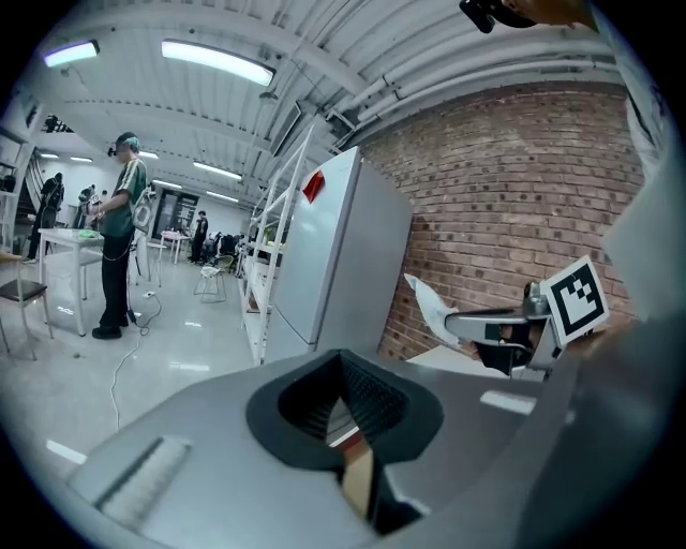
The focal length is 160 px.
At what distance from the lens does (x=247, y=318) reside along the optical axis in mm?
1666

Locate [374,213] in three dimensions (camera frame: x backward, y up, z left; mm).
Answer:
(-715, 273, -154)

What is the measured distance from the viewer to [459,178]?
77.4 cm

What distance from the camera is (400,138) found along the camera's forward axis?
1.172 m

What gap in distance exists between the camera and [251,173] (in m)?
3.490

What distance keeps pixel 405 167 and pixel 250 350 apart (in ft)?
7.054

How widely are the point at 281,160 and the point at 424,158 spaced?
256.8cm

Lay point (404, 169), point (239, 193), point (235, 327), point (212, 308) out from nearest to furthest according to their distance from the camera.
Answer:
point (404, 169)
point (235, 327)
point (212, 308)
point (239, 193)

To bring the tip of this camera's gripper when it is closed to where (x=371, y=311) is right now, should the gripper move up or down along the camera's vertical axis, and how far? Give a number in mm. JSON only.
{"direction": "down", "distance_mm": 151}

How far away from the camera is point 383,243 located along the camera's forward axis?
2.601 feet

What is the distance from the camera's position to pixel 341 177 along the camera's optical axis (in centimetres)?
61.8

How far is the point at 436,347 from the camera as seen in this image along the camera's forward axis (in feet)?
2.290

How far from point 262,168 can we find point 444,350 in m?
4.565

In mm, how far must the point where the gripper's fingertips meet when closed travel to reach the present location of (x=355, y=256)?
592

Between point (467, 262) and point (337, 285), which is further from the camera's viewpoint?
point (467, 262)

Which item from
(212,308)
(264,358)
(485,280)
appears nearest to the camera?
(485,280)

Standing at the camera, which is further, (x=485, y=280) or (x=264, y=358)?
(x=264, y=358)

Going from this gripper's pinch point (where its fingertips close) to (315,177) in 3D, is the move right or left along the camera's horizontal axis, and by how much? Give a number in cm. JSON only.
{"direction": "left", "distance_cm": 13.5}

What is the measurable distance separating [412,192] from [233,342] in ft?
6.904

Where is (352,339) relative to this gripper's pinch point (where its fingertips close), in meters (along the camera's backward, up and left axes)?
(-0.669, -0.281, -0.047)

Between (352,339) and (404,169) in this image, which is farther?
(404,169)

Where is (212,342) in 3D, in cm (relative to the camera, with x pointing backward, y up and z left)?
(-128.5, -69.0, 126.9)

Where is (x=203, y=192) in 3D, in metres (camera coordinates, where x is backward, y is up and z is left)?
(-3.609, 2.364, 4.044)

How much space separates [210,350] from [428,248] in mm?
1952

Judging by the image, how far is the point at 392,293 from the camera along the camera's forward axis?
0.942m

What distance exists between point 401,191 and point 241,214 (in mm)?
4886

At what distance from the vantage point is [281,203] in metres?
1.380
